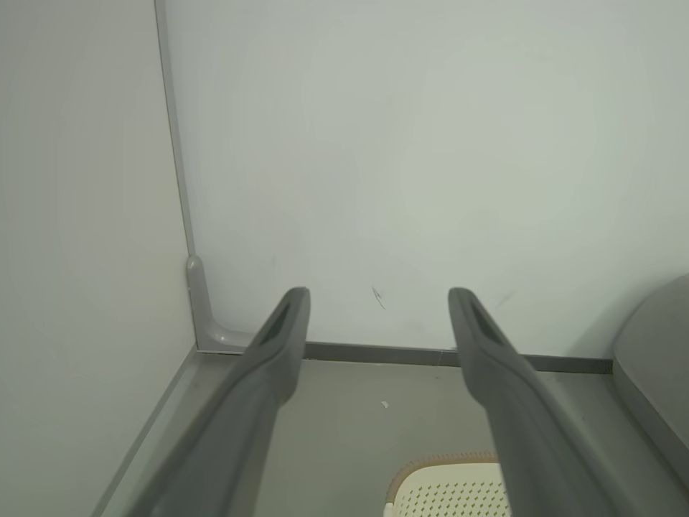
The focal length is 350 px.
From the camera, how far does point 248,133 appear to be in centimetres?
56.2

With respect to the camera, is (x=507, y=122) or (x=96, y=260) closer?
(x=96, y=260)

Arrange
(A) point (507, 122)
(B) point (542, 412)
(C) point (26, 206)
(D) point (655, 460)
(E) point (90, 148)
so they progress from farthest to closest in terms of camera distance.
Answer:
(D) point (655, 460)
(A) point (507, 122)
(E) point (90, 148)
(C) point (26, 206)
(B) point (542, 412)

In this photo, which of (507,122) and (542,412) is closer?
(542,412)

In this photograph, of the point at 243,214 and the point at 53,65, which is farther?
the point at 243,214

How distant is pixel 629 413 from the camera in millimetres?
659

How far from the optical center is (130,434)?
513mm

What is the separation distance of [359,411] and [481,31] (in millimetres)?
667

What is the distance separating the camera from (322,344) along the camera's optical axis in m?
0.764

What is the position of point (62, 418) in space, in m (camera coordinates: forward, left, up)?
(0.391, 0.294, -0.167)

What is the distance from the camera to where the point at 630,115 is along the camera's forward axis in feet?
1.625

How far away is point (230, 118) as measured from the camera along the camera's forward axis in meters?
0.553

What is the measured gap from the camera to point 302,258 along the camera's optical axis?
667mm

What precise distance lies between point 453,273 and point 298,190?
0.325 meters

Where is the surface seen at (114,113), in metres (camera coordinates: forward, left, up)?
(0.422, 0.263, 0.166)

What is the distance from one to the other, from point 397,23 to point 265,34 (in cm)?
18.7

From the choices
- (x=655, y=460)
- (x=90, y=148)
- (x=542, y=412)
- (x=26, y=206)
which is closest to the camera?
(x=542, y=412)

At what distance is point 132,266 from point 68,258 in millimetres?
107

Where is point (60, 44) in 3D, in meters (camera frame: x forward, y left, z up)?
(0.338, 0.266, 0.200)

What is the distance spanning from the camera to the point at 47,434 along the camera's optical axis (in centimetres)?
37.2

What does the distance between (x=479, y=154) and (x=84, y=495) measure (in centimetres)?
69.4

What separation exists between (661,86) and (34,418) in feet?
2.944

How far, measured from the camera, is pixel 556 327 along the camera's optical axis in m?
0.709
